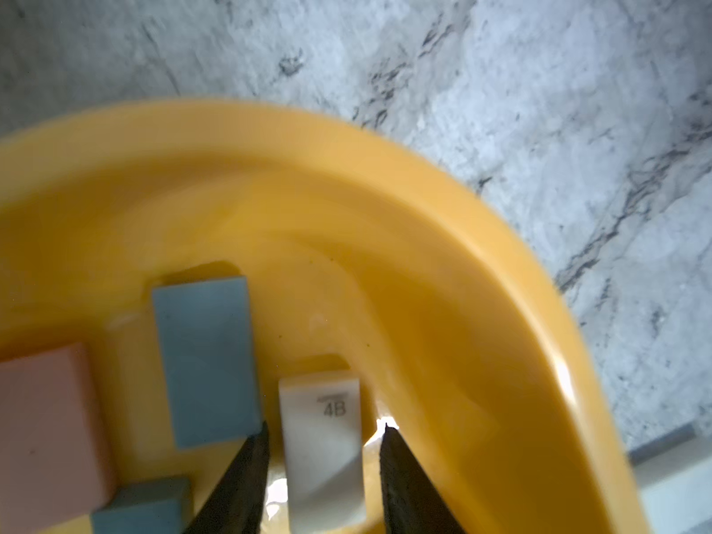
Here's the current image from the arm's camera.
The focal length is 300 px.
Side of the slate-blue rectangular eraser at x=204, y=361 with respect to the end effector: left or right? Left.
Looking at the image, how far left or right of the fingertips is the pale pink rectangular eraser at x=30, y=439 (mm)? 71 mm to the left.
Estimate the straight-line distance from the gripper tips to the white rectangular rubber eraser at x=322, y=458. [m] Around 0.014 m.
